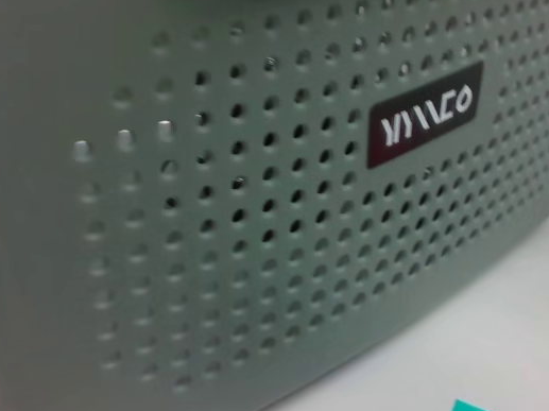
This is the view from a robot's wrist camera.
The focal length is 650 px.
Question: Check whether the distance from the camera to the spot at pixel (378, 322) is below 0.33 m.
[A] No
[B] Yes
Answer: [B] Yes

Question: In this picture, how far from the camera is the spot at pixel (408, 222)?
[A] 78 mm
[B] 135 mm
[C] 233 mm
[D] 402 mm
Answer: [C] 233 mm

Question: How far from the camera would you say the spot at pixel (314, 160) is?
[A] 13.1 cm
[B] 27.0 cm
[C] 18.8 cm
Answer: [C] 18.8 cm

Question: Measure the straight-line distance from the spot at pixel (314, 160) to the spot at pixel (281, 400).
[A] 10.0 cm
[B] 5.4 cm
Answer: [A] 10.0 cm

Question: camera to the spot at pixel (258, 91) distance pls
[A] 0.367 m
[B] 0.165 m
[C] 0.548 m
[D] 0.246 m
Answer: [B] 0.165 m

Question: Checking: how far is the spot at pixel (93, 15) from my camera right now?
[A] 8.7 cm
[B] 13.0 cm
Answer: [B] 13.0 cm

